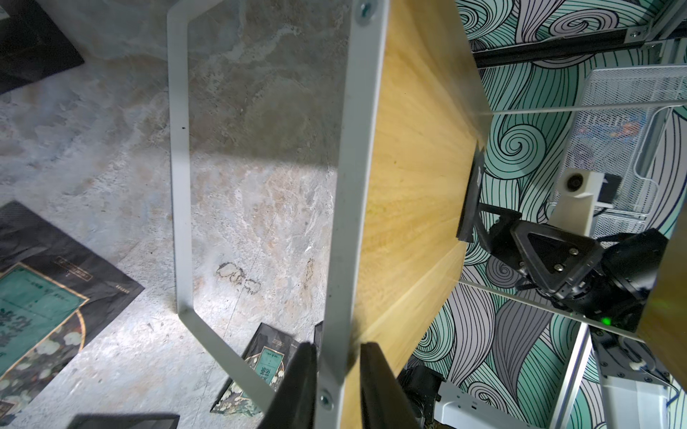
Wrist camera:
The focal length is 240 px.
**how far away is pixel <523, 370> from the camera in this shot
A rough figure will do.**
Its depth is about 0.70 metres.

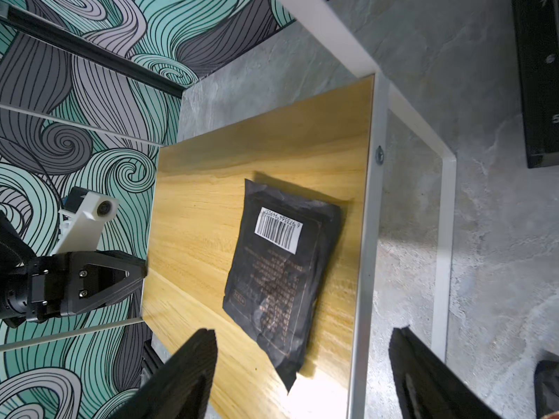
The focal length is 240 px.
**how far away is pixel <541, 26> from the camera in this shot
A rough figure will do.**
Its depth is about 0.15 metres.

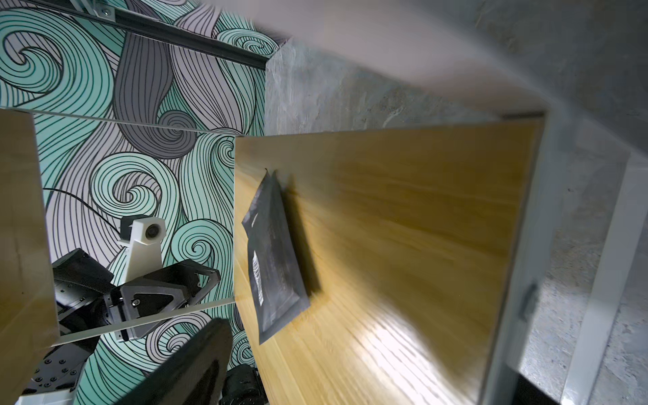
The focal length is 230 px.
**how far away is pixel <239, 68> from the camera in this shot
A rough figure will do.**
Its depth is about 0.68 metres.

